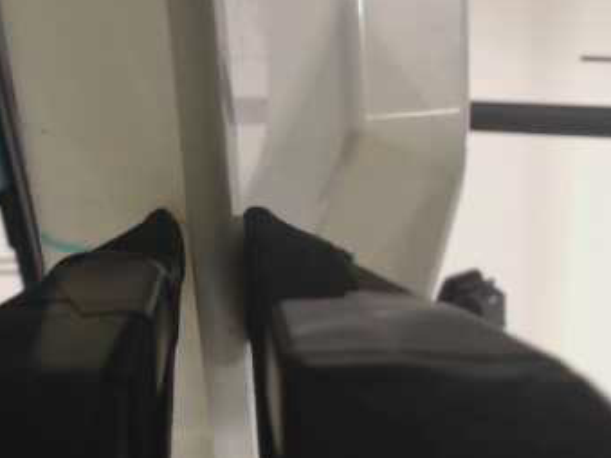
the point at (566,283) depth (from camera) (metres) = 1.68
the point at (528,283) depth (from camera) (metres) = 1.69
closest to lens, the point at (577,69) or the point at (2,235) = point at (2,235)
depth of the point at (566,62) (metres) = 1.51
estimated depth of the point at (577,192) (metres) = 1.61
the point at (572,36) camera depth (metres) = 1.49
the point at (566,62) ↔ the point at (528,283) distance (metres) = 0.35
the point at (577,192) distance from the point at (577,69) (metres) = 0.19
